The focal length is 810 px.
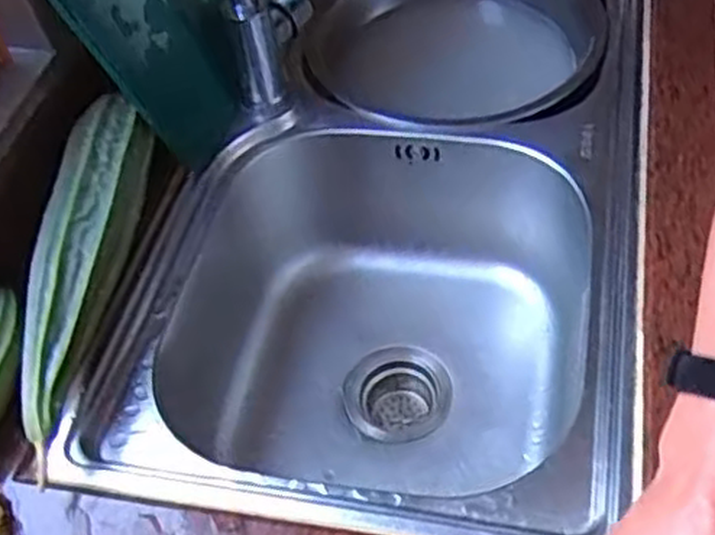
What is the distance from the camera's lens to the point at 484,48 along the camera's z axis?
971mm

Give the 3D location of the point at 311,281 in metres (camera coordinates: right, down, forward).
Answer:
(-0.050, 0.015, 0.903)

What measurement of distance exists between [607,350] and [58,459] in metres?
0.414

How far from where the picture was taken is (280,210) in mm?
854

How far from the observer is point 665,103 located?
28.60 inches

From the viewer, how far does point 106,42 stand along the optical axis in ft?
2.294

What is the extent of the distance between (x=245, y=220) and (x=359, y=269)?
0.482 feet

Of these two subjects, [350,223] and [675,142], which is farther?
[350,223]

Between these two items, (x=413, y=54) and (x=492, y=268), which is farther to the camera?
(x=413, y=54)

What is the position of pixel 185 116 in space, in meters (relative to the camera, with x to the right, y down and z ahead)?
(-0.155, -0.137, 0.753)

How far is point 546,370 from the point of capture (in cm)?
80.7

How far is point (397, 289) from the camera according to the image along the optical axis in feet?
2.928

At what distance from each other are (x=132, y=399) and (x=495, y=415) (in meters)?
0.347

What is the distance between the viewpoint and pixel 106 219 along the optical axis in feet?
2.177

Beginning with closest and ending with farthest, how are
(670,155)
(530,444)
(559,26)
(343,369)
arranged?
(670,155)
(530,444)
(343,369)
(559,26)

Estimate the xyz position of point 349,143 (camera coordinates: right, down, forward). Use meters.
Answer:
(-0.007, -0.122, 0.811)

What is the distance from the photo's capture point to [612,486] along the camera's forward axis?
1.777ft

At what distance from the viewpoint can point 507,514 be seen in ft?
1.780

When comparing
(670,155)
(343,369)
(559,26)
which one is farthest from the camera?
(559,26)

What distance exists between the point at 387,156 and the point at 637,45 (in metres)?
0.275

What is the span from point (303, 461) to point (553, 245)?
0.324 meters

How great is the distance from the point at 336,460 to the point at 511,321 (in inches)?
9.22

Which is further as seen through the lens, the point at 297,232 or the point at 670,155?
the point at 297,232
